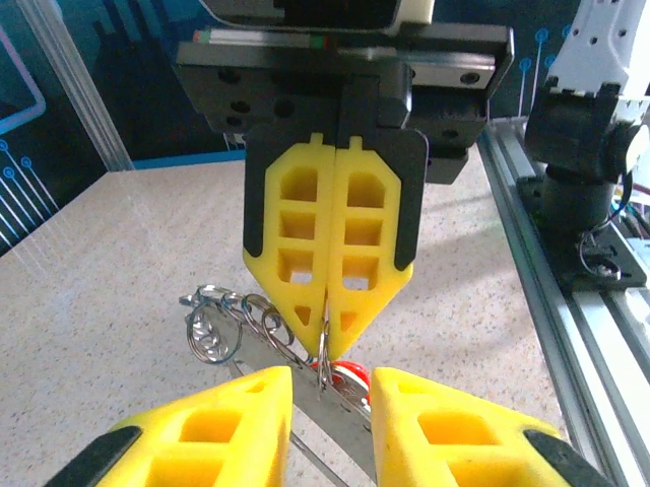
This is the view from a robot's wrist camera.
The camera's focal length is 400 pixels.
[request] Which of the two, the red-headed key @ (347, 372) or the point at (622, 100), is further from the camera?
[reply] The point at (622, 100)
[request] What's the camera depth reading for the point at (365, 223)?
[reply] 11.4 centimetres
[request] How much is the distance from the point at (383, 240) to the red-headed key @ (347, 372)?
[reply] 4.3 centimetres
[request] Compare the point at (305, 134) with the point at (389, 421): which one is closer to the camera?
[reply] The point at (389, 421)
